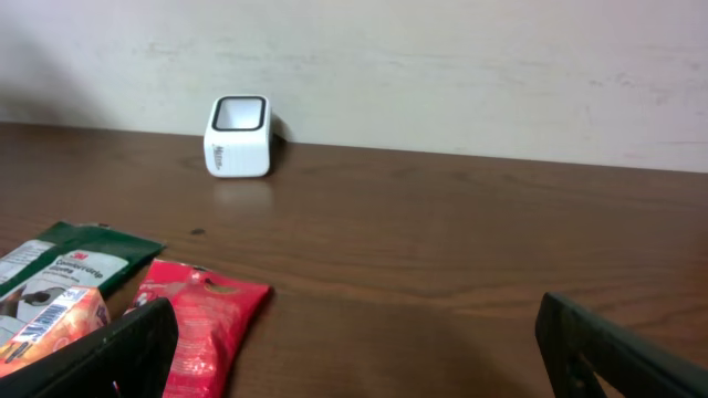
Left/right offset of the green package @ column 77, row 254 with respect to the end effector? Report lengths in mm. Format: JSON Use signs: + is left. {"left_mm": 258}
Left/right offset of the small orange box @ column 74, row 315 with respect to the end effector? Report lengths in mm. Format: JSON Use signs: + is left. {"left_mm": 185}
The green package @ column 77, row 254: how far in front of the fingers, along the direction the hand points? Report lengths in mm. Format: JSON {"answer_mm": 208}
